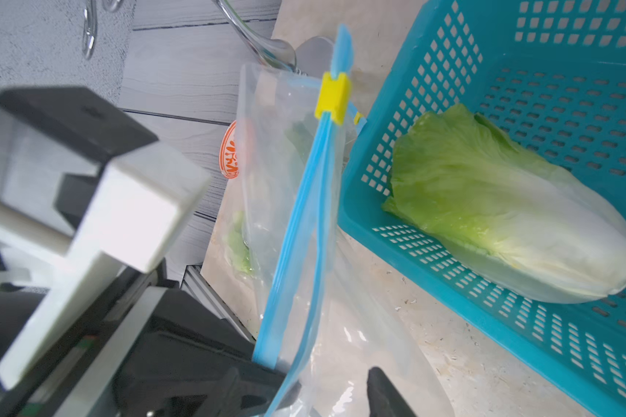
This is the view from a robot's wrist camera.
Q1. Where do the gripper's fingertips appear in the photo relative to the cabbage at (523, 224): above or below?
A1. below

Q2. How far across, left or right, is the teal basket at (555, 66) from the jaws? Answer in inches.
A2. right: 9.2

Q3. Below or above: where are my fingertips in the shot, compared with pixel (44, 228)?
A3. below

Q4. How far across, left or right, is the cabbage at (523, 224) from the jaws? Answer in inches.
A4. right: 6.0

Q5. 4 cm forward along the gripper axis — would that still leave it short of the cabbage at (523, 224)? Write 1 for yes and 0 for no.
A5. 1

